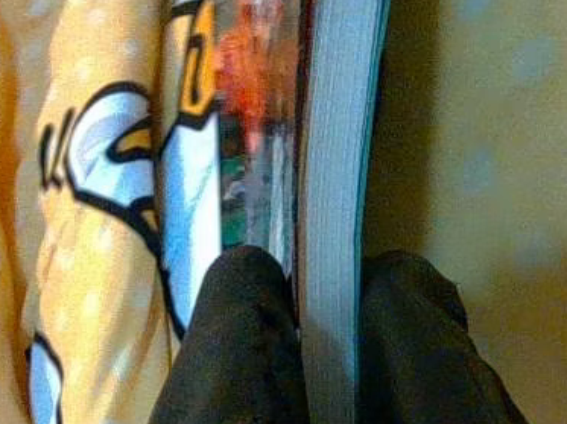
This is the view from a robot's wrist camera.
What depth would a depth sensor at the camera report for the spot at column 531, row 67? Tell me briefly. Answer: The depth is 4.9 inches.
From the camera, how far is the spot at column 38, row 85? Tell me briefly. Answer: About 11.8 inches.
What's the distance between the spot at column 186, row 161 and the spot at column 364, row 73? Tell me briefly. Answer: 6.8 inches or so.
Camera distance of the spot at column 116, row 148? Tell me briefly. Answer: Looks like 10.0 inches.
